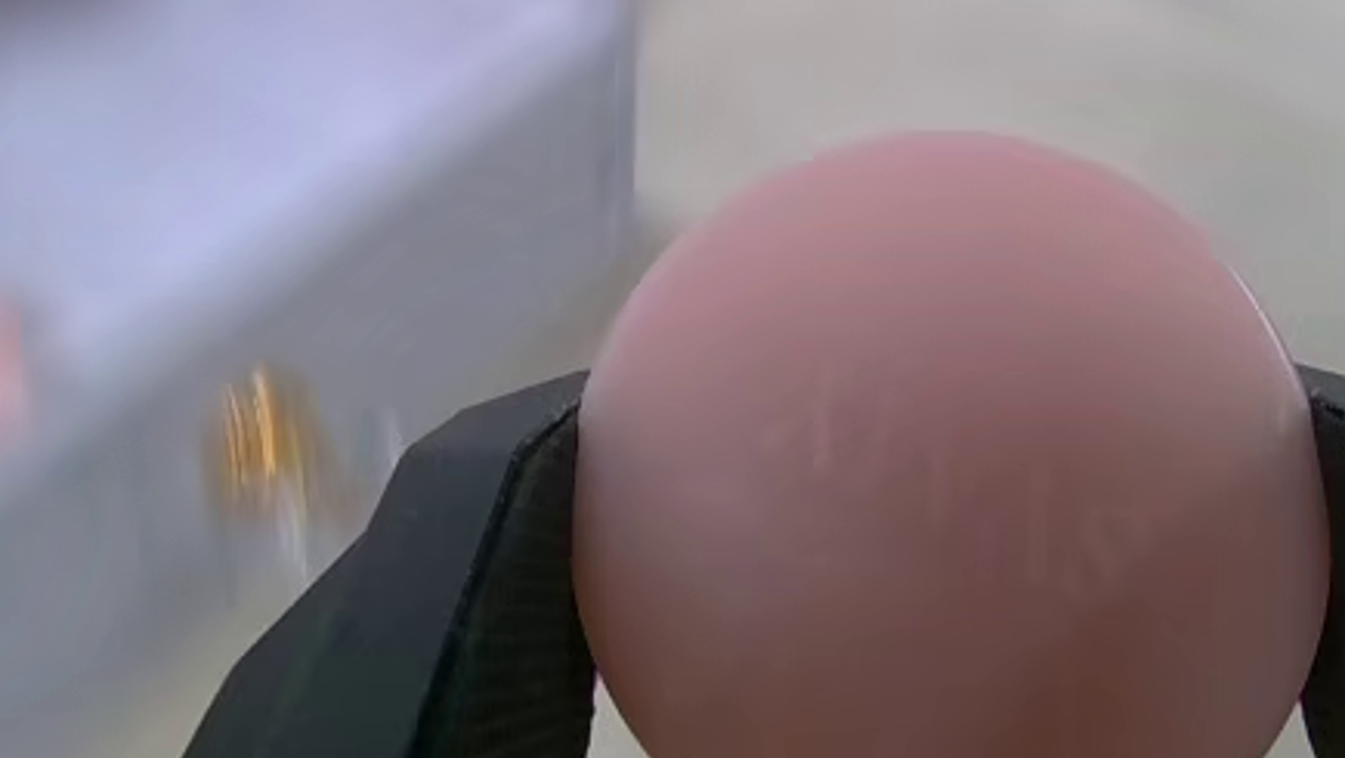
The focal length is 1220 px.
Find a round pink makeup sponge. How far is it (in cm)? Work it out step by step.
Location: (953, 533)
Edge pixels: (576, 519), (1321, 519)
Size in pixels = 1321 - 576 = 745 px
Real size ≈ 5.1 cm
Depth = focal length × real size / size in pixels = 1220 × 5.1 / 745 = 8.4 cm
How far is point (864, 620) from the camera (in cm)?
7.5
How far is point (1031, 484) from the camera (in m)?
0.077
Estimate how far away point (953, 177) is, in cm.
8.6
